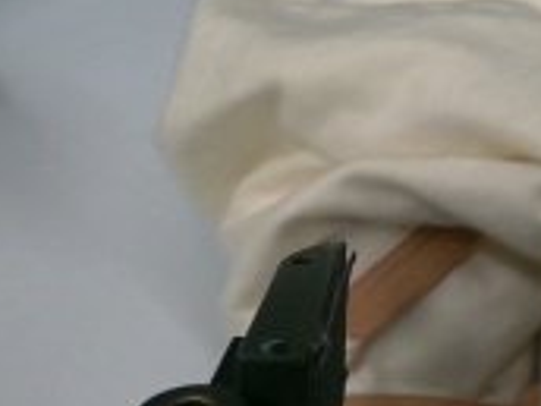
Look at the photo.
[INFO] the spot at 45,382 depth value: 21.8 cm.
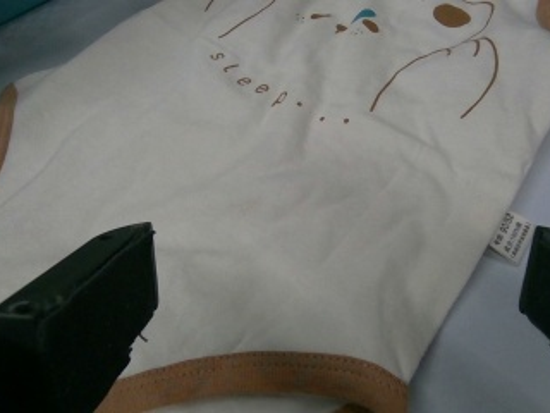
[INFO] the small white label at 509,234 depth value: 13.0 cm.
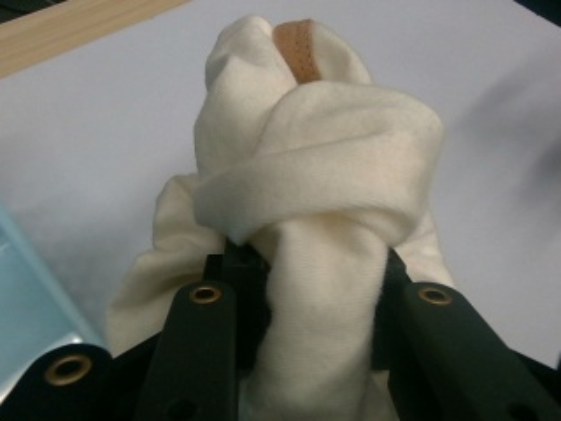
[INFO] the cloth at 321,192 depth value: 7.5 cm.
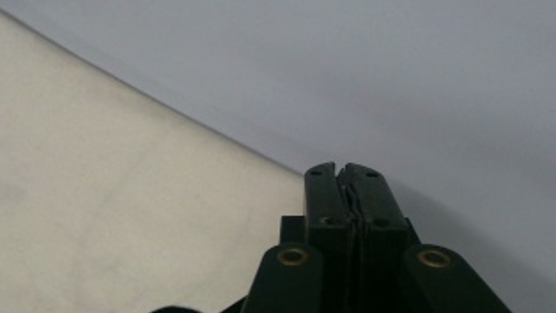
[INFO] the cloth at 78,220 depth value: 13.9 cm.
